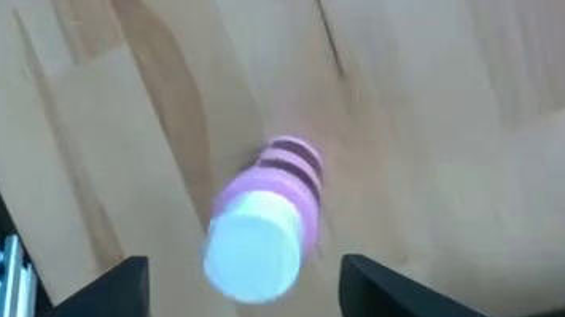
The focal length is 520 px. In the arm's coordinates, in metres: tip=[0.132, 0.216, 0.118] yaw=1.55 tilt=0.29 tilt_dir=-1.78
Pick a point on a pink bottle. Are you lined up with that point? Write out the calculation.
Pink bottle: pixel (264, 226)
Going straight down, the gripper lands at: (280, 229)
Offset right in the picture: about -0.004 m
Offset up in the picture: about 0.000 m
Picture right, in the arm's axes = (cos(yaw), sin(yaw)) = (cos(1.55), sin(1.55)) = (0.021, 1.000)
Picture up, in the arm's axes = (-sin(yaw), cos(yaw)) = (-1.000, 0.021)
Move = offset right * picture right + offset up * picture up = -0.004 * (0.021, 1.000) + 0.000 * (-1.000, 0.021) = (0.000, -0.004) m
Target = tip + move = (0.132, 0.216) + (0.000, -0.004) = (0.132, 0.212) m
Distance to move = sqrt(0.000^2 + (-0.004)^2) = 0.004 m
Lined up (within 0.02 m)? 0.004 < 0.02, so yes
